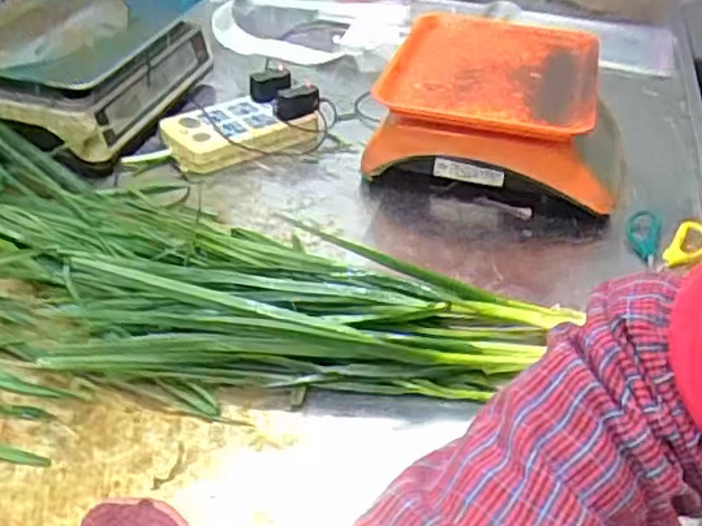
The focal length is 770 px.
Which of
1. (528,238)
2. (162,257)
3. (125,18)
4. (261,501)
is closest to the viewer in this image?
(261,501)

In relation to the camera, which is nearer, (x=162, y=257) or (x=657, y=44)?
(x=162, y=257)

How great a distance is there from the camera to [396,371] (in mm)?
624

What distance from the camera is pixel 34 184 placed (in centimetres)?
79.3

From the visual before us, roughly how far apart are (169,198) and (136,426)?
1.035ft

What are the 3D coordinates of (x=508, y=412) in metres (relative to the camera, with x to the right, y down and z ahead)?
(0.074, 0.070, 0.355)

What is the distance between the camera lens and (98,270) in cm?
67.8

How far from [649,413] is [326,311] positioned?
0.360 m

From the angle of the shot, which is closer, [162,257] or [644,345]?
[644,345]

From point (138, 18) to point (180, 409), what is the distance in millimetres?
619

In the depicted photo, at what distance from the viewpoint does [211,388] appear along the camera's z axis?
629 mm

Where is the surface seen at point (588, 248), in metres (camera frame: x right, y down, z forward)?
(0.255, -0.016, 0.818)

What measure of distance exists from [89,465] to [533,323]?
1.247ft

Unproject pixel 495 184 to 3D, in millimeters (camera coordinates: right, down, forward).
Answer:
(167, -91, 886)

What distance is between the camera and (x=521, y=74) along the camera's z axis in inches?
36.20

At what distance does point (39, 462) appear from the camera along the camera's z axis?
56.9 centimetres

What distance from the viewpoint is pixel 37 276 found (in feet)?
2.334

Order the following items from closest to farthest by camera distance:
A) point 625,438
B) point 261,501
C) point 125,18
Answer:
point 625,438 → point 261,501 → point 125,18

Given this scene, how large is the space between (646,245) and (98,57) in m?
0.680

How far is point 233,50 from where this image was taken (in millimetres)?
1159

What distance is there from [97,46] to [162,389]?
517mm

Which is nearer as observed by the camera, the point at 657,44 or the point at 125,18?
the point at 125,18

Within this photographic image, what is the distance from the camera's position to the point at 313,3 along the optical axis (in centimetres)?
136.4
